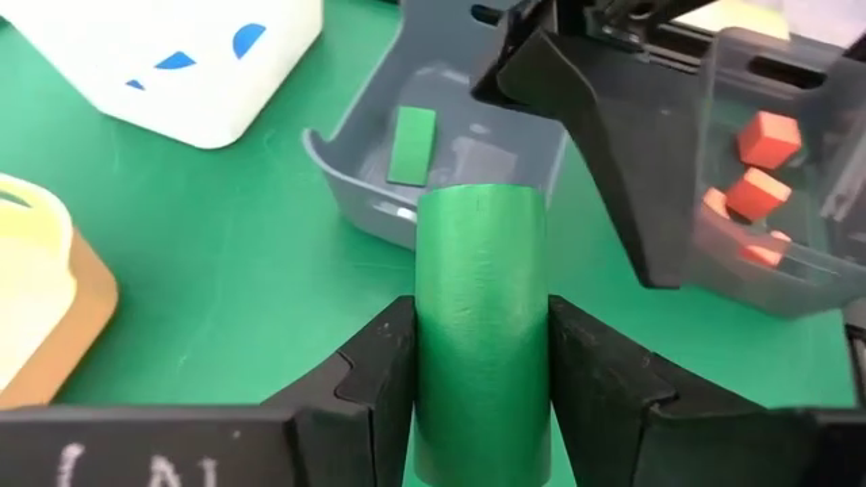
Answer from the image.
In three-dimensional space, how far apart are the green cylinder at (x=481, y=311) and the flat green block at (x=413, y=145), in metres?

0.257 metres

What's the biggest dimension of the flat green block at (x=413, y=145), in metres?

0.059 metres

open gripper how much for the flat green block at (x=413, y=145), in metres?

0.030 metres

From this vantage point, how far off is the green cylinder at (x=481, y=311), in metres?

0.087 metres

